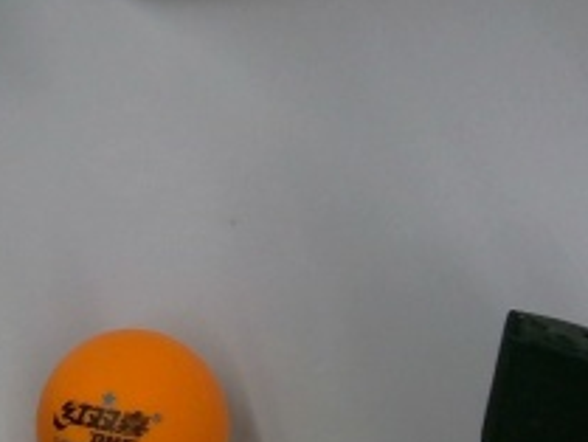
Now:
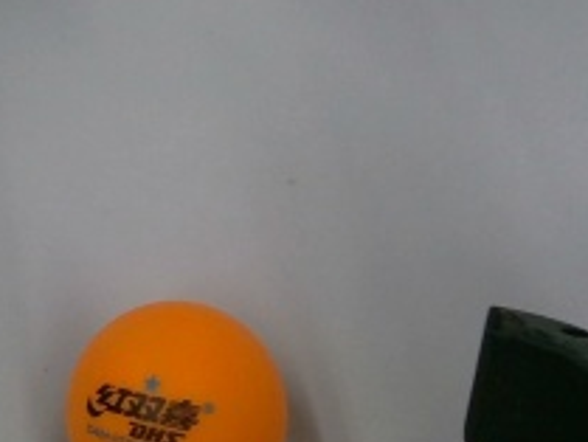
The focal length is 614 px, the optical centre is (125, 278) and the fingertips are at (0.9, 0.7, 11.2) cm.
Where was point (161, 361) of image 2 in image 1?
[117, 380]
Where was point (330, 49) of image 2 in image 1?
[270, 107]
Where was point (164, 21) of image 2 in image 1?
[120, 81]
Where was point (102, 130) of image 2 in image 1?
[63, 178]
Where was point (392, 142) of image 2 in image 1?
[326, 186]
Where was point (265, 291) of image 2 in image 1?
[211, 319]
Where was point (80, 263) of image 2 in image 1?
[45, 297]
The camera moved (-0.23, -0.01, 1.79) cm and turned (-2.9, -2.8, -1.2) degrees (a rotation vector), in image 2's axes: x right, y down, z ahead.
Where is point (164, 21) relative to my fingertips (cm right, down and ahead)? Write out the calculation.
Same point in image 1: (120, 81)
Lens distortion: small
Without the rotation = (120, 81) rotated by (2.9, 2.8, 1.2) degrees = (155, 46)
Parallax in y = 46 - 21 = 25 px
Pixels from centre = 46 - 278 = -232 px
Depth = (focal length * move down - pixels from centre * move ahead) / parallax = (614 * (-0.01) - (-232) * 1.79) / 25 = (-6.14 - (-415.28)) / 25 = 409.14 / 25 = 16.4 cm
Right of the camera = (x - centre x) * depth / focal length = (164 - 125) * 16.4 / 614 = 1.0 cm
Down from the camera = (y - centre y) * depth / focal length = (21 - 278) * 16.4 / 614 = -6.9 cm
From the fingertips = (right, down, depth) - fingertips = (1.0, -6.9, 16.4) - (0.9, 0.7, 11.2) = (0.1, -7.6, 5.2) cm
Between the fingers? no
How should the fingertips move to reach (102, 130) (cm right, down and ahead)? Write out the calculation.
Same point in image 1: (63, 178)
Lens distortion: small
Without the rotation = (63, 178) rotated by (2.9, 2.8, 1.2) degrees = (95, 145)
Parallax in y = 145 - 130 = 15 px
Pixels from centre = 145 - 278 = -133 px
Depth = (focal length * move down - pixels from centre * move ahead) / parallax = (614 * (-0.01) - (-133) * 1.79) / 15 = (-6.14 - (-238.07)) / 15 = 231.93 / 15 = 15.5 cm
Right of the camera = (x - centre x) * depth / focal length = (102 - 125) * 15.5 / 614 = -0.6 cm
Down from the camera = (y - centre y) * depth / focal length = (130 - 278) * 15.5 / 614 = -3.7 cm
From the fingertips = (right, down, depth) - fingertips = (-0.6, -3.7, 15.5) - (0.9, 0.7, 11.2) = (-1.5, -4.4, 4.3) cm
Between the fingers? no
